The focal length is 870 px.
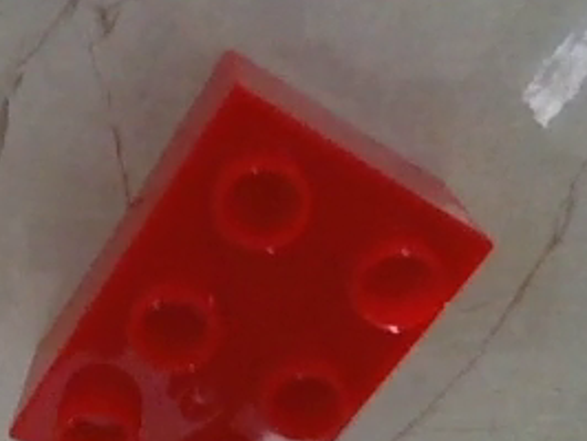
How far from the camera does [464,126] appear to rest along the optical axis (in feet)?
0.351

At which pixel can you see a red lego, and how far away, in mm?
[248,296], 90 mm

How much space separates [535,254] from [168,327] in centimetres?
5.0

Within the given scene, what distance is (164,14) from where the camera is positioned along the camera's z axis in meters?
0.098

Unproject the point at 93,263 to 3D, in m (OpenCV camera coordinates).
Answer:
(-0.025, 0.005, 0.105)

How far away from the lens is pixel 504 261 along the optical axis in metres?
0.114

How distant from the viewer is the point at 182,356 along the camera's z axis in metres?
0.089

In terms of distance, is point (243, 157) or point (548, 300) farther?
point (548, 300)

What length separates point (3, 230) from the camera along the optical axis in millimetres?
105

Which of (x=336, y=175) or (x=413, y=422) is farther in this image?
(x=413, y=422)

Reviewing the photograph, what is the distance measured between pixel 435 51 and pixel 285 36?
0.057ft

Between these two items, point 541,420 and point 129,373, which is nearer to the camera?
point 129,373

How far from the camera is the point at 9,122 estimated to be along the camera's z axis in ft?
0.328

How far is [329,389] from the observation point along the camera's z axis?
0.095m

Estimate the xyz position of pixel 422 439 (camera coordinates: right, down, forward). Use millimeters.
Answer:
(17, 30, 122)

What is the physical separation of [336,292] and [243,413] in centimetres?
1.8

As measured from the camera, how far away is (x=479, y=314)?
11.6 cm
